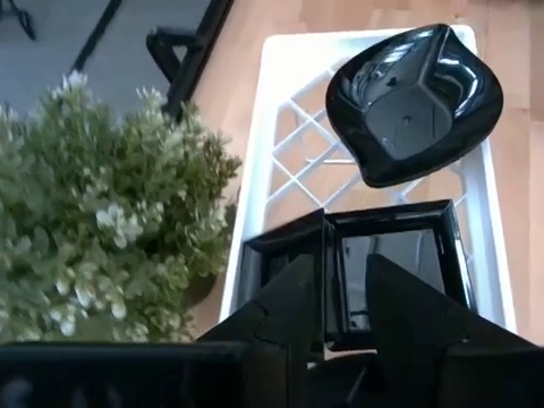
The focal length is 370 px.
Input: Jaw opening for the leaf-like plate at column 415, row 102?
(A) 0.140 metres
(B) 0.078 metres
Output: B
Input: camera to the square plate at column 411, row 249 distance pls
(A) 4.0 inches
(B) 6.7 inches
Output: B
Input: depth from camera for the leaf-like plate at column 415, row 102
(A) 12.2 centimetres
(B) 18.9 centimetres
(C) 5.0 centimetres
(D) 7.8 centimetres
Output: B
